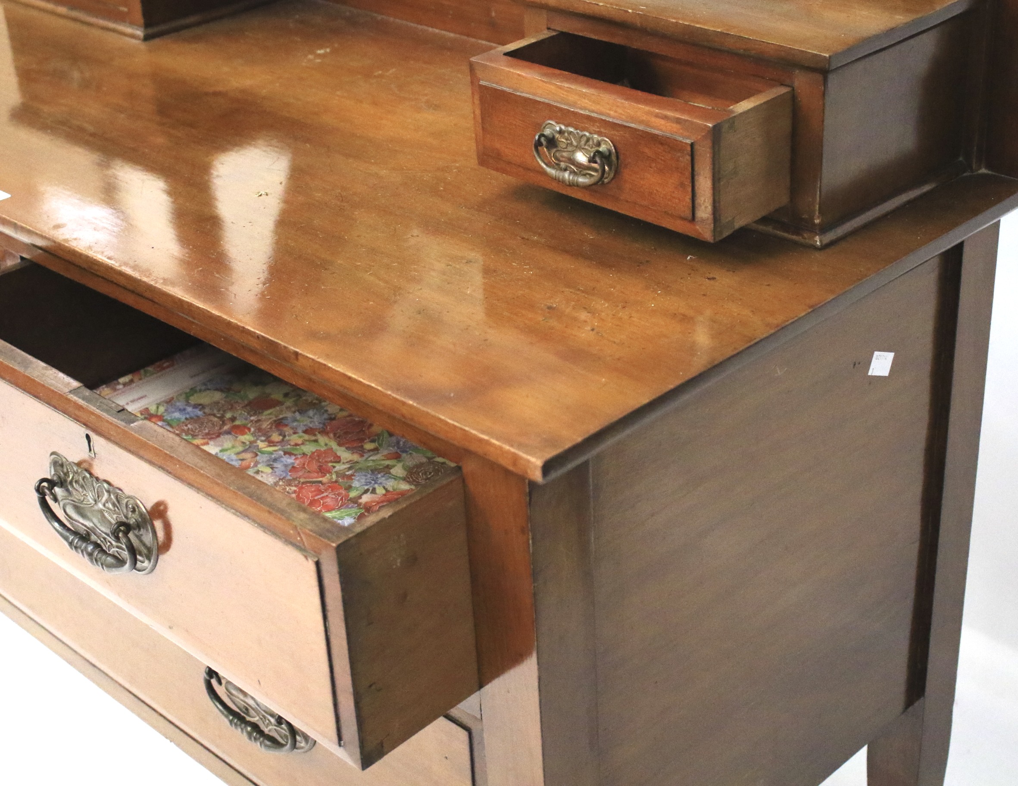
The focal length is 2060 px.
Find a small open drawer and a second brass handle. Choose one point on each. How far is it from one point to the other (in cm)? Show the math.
Small open drawer: at (635, 131), depth ~ 132.3 cm
Second brass handle: at (254, 718), depth ~ 152.2 cm
Gap in the image plane ~ 48.9 cm
Depth gap = 152.2 - 132.3 = 19.9 cm
Straight-line distance = sqrt(gap in the image plane**2 + depth gap**2) = sqrt(48.9**2 + 19.9**2) = 52.8 cm
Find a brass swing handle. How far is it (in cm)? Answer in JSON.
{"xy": [98, 518], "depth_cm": 135.1}
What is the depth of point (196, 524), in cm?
126.3
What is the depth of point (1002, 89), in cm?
139.7
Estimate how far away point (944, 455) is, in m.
1.536
